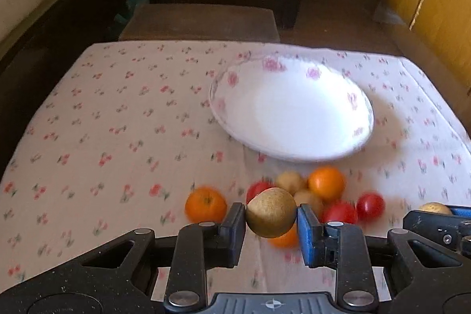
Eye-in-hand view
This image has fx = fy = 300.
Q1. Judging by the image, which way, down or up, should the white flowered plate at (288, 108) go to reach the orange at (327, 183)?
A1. Down

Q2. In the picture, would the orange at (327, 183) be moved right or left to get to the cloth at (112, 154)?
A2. Left

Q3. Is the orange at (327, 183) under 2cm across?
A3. No

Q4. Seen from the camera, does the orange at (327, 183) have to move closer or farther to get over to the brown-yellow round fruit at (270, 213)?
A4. Closer

